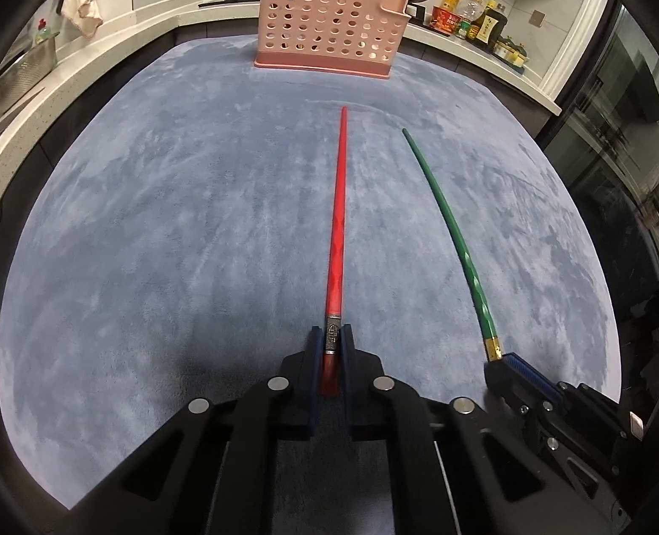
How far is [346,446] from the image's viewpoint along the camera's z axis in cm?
10.5

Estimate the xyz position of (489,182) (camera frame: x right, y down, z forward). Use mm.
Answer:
(159, -84, 214)

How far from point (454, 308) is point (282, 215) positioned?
12.0cm

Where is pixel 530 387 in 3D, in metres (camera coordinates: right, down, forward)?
(0.109, 0.065, 0.099)

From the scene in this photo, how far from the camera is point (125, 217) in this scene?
135mm

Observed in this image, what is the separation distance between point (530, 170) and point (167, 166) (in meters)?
0.413

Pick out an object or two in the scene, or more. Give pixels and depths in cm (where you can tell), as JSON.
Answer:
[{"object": "pink perforated utensil basket", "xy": [330, 34]}, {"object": "blue-grey cloth", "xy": [160, 244], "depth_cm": 13.2}, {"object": "red chopstick", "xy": [339, 227], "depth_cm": 15.5}, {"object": "dark glass cabinet", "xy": [617, 139]}, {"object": "green chopstick", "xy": [453, 227], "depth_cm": 17.4}]

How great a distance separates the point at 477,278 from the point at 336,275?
3.89 inches

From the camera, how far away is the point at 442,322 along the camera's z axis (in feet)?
0.463

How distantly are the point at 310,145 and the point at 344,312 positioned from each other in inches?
5.16

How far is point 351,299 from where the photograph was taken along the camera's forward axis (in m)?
0.138

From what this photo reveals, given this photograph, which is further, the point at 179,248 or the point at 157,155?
the point at 157,155

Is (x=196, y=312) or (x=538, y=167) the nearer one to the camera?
(x=196, y=312)

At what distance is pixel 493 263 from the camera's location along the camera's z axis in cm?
16.8

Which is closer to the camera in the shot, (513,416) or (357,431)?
(357,431)

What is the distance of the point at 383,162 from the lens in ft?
0.633

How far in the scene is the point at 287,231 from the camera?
0.491 ft

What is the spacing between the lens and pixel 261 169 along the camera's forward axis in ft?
0.550
